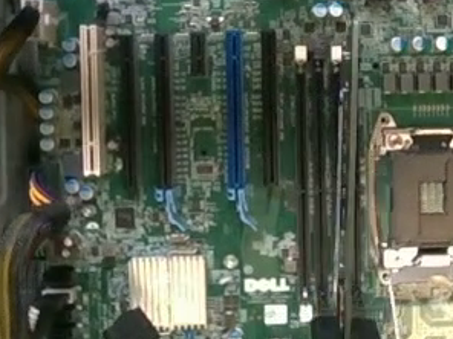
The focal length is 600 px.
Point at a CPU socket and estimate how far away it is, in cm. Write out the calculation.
Position in the image: (430, 179)
Edge pixels: (430, 129), (430, 275)
Size in the image = 275 − 129 = 146 px
True size ≈ 8.7 cm
Distance from the camera = focal length × true size / size in the image = 600 × 8.7 / 146 = 35.8 cm
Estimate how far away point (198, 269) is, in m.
0.35
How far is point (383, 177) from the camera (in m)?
0.36
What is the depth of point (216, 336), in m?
0.36
